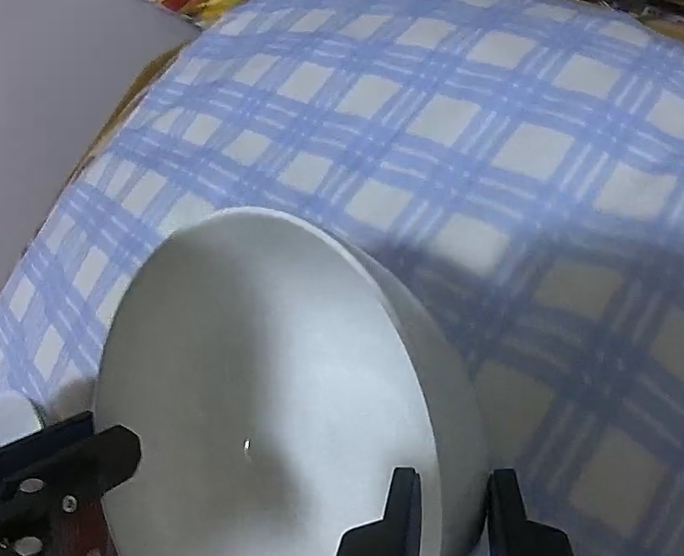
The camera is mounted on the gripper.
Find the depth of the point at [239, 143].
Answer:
297mm.
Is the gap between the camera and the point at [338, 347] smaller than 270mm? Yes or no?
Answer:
Yes.
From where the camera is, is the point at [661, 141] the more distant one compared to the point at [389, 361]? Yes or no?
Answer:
Yes.
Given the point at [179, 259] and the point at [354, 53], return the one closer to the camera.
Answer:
The point at [179, 259].
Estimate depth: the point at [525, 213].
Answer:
203mm.
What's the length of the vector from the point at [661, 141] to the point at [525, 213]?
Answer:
74mm.
